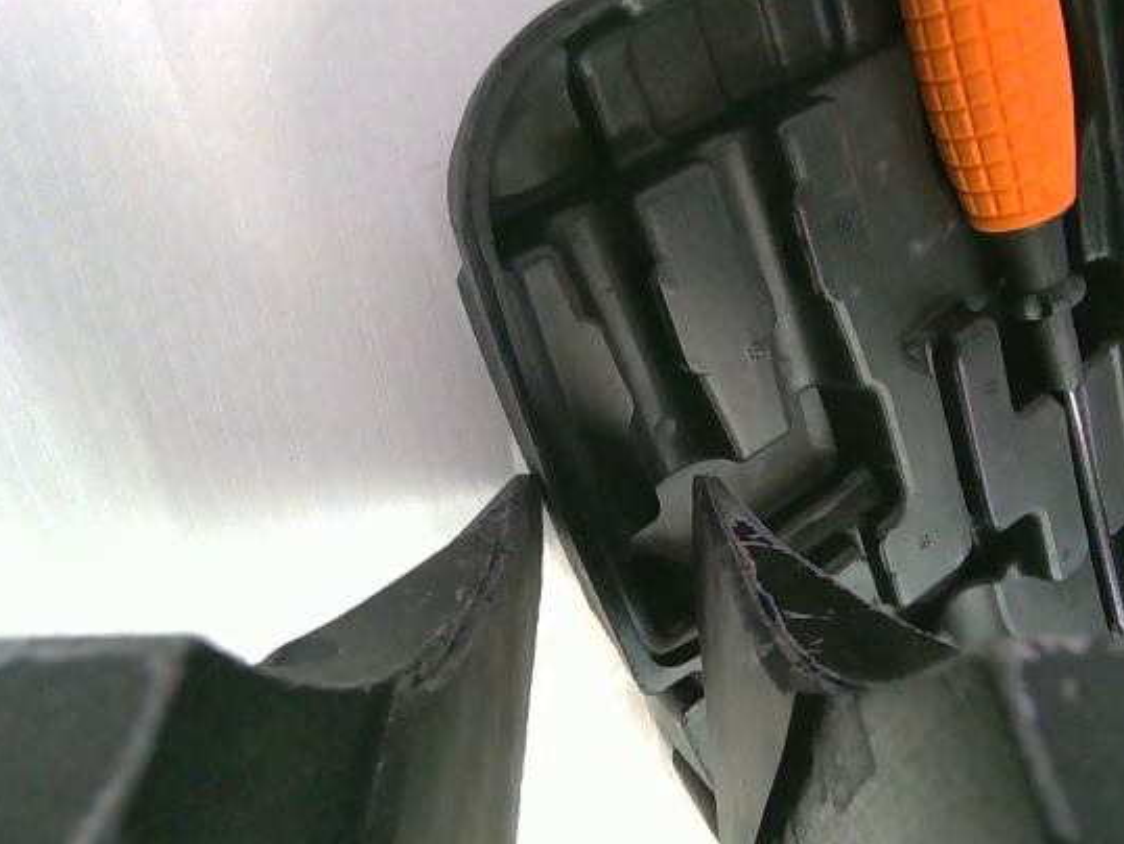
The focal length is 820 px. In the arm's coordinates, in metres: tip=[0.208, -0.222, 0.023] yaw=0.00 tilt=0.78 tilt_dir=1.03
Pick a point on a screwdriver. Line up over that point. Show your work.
Screwdriver: at (982, 13)
Spot straight below the gripper: (616, 497)
Error right in the image ≈ 0.068 m
Error up in the image ≈ 0.086 m
Image right, in the arm's axes = (cos(yaw), sin(yaw)) = (cos(0.00), sin(0.00)) = (1.000, 0.000)
Image up, in the arm's axes = (-sin(yaw), cos(yaw)) = (0.000, 1.000)
Move = error right * image right + error up * image up = 0.068 * (1.000, 0.000) + 0.086 * (0.000, 1.000) = (0.068, 0.086) m
New position = tip + move = (0.208, -0.222) + (0.068, 0.086) = (0.276, -0.136) m
Distance to move = sqrt(0.068^2 + 0.086^2) = 0.110 m
Lined up before moving (within 0.02 m)? 0.110 >= 0.02, so no
